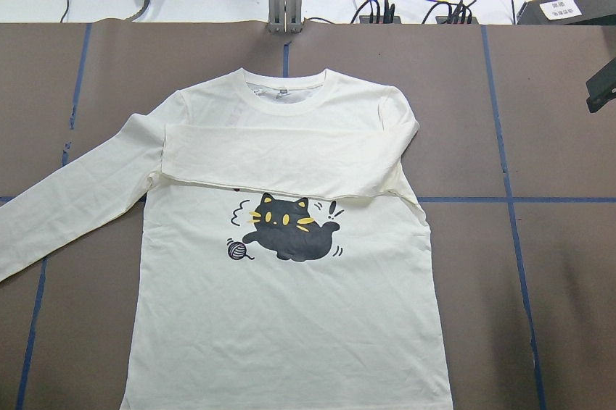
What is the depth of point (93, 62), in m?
0.989
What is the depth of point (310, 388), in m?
0.784
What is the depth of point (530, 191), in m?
0.903
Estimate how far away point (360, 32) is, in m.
1.032
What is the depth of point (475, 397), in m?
0.785
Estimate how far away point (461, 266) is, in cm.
85.7
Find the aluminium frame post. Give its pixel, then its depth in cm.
(284, 16), 99.0 cm
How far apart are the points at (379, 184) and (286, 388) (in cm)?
38.4
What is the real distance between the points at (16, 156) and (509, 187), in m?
0.897
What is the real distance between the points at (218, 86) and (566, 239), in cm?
69.2
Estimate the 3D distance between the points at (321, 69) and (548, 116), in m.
0.447
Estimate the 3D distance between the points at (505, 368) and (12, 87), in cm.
102.5
